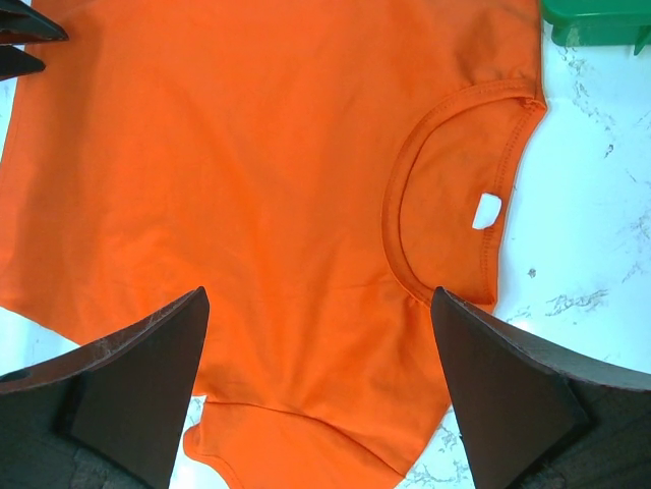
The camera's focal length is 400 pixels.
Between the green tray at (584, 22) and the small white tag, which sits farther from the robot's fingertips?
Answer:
the green tray
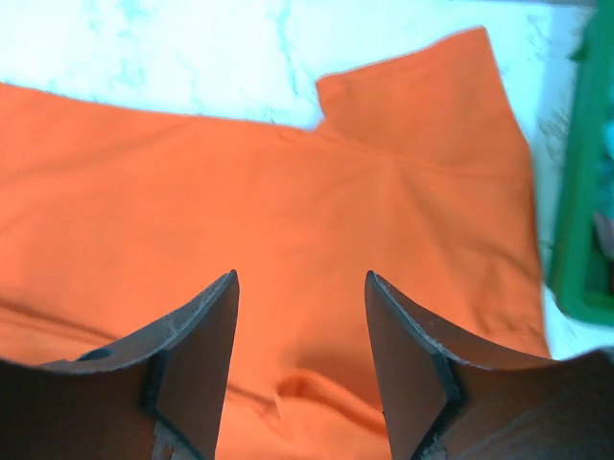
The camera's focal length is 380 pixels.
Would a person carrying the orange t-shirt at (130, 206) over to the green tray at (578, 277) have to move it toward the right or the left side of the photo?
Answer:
right
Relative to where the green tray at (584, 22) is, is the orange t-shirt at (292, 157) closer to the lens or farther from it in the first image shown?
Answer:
farther
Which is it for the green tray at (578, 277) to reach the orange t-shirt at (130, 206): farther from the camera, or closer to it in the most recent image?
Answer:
farther
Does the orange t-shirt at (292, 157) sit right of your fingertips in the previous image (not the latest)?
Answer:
nope
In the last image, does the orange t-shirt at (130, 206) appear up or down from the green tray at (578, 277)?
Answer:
up
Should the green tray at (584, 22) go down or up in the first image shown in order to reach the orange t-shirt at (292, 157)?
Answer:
down
